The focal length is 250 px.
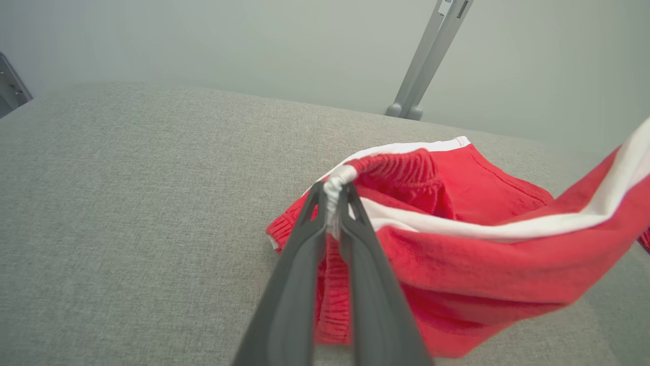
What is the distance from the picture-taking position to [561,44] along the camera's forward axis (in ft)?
1.86

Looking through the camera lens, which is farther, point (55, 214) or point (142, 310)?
point (55, 214)

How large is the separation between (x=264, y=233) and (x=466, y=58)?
25.30 inches

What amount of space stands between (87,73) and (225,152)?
2.023 feet

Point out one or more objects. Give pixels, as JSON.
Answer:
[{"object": "waistband", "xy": [400, 168]}]

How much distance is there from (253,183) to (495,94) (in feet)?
2.36

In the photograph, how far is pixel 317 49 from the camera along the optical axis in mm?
561

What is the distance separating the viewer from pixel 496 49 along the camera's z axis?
574 mm

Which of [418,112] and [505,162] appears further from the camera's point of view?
[418,112]

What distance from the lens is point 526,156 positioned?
0.38 m

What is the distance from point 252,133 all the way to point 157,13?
0.45 meters

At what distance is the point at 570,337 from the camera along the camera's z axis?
18.9 centimetres

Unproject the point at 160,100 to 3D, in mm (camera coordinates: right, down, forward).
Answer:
(-203, -91, 300)

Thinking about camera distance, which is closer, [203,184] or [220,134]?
[203,184]

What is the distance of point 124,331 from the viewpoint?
0.14 meters

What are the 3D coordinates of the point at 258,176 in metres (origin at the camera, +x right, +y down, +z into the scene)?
(-0.065, 0.002, 0.238)

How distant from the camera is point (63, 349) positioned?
130 millimetres

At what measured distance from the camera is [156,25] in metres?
0.51
